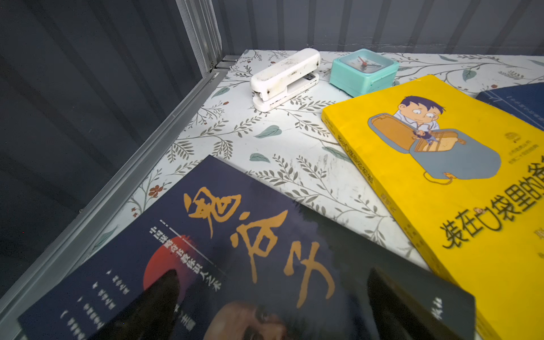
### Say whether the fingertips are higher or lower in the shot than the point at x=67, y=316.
Higher.

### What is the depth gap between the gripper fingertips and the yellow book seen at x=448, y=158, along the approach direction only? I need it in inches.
3.4 inches.

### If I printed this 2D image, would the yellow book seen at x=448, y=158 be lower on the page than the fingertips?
No.

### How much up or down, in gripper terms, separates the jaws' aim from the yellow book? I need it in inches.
0.9 inches up.

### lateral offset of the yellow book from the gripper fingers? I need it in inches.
5.9 inches to the right.

